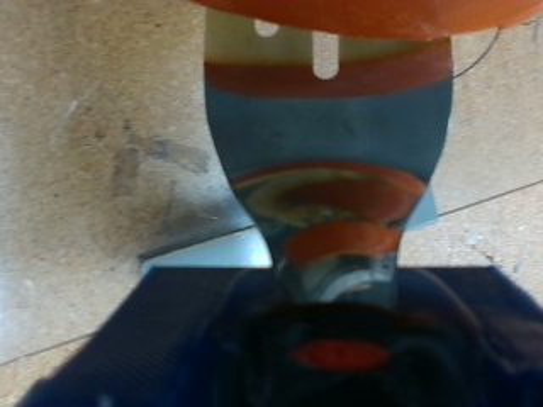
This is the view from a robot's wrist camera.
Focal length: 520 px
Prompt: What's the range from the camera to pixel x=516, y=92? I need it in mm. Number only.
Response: 314

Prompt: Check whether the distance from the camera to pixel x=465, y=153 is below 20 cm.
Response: Nope

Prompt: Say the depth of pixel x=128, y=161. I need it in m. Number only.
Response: 0.248

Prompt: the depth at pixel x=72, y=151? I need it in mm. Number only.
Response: 241

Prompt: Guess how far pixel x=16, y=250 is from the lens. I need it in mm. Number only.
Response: 234

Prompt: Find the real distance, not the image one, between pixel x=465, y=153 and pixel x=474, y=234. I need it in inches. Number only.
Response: 1.9

